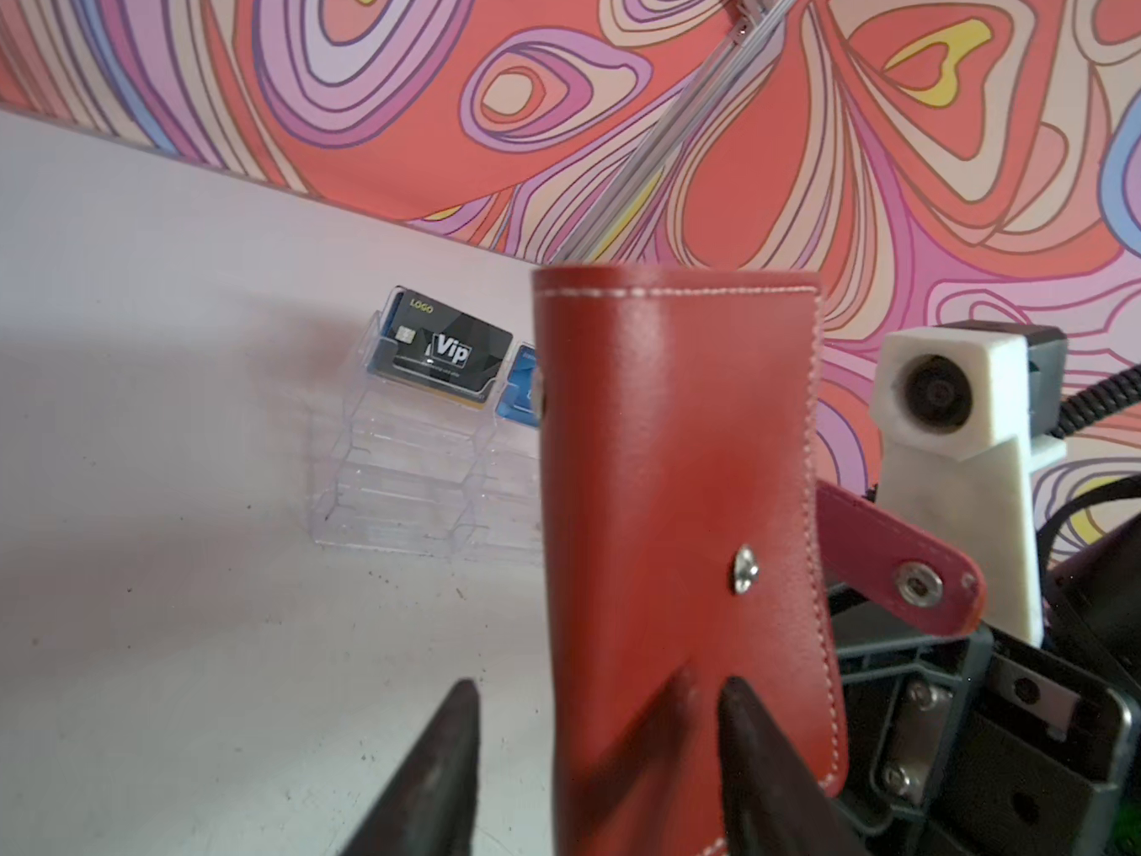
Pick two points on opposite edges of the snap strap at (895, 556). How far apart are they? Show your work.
Actual span ≈ 1.9 cm
Edge pixels: (872, 600), (912, 526)
Span in pixels = √((912 − 872)² + (600 − 526)²) = 84 px
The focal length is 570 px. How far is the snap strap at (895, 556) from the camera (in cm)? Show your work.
Depth = focal length × actual span ÷ span in pixels = 570 × 1.9 ÷ 84 = 12.9 cm
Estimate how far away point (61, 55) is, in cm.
42.0
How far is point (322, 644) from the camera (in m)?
0.312
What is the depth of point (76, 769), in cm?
22.2
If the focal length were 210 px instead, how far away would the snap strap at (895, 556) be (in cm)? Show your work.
Depth = focal length × actual span ÷ span in pixels = 210 × 1.9 ÷ 84 = 4.8 cm
